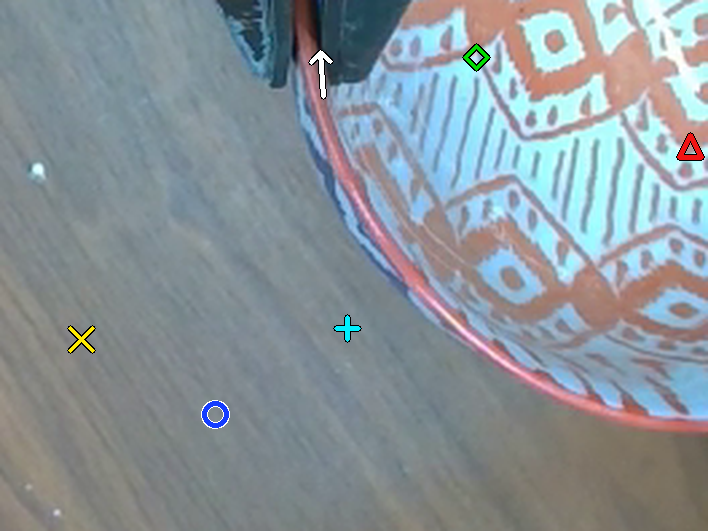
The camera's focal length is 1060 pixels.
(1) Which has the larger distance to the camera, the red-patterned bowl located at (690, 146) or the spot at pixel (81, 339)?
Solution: spot at pixel (81, 339)
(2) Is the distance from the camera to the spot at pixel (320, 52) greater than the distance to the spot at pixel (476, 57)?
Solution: no
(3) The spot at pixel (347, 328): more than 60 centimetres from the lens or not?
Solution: no
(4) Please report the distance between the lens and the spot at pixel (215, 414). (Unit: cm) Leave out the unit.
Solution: 32.1
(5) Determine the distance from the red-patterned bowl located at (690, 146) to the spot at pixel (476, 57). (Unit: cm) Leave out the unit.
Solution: 4.3
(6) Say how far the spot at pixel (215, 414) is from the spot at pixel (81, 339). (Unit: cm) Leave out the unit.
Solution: 4.6
